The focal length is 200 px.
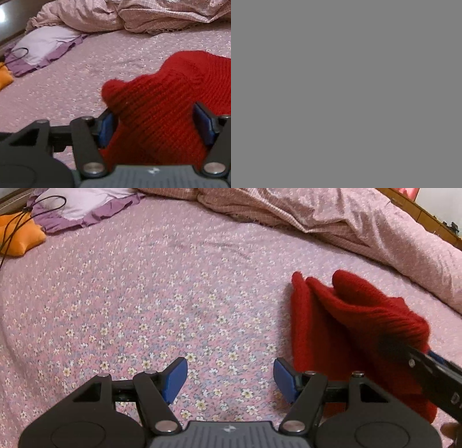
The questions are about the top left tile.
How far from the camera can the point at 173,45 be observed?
48.5 centimetres

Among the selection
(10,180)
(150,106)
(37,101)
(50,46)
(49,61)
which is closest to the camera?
(10,180)

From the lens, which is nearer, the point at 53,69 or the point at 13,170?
the point at 13,170

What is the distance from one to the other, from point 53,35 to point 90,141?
2.676ft

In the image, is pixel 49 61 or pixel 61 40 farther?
pixel 61 40

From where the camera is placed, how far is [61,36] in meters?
0.813

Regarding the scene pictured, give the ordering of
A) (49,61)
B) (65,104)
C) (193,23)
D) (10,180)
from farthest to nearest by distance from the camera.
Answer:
(49,61) > (193,23) > (65,104) > (10,180)

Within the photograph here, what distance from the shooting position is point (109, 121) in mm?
110

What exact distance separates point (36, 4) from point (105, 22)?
2.008ft

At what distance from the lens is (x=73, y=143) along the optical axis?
0.079 m

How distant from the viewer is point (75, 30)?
0.846m

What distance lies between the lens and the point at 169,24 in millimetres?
551

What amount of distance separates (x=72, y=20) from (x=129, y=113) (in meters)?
0.793

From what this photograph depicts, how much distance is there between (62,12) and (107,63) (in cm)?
47.1

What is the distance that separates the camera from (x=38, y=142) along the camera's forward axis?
0.082 metres

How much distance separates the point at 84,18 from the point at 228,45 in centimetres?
56.2

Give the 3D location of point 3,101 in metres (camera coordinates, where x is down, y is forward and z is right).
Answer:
(0.036, 0.542, -0.331)

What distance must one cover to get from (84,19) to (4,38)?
20.39 inches

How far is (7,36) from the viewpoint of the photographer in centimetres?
97.7

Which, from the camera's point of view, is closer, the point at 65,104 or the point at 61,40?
the point at 65,104

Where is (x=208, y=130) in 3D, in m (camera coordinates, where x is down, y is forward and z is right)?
(0.019, 0.090, 0.043)

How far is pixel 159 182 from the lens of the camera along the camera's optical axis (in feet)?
0.179

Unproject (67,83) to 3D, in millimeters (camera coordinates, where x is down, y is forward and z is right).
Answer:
(-22, 511, -121)
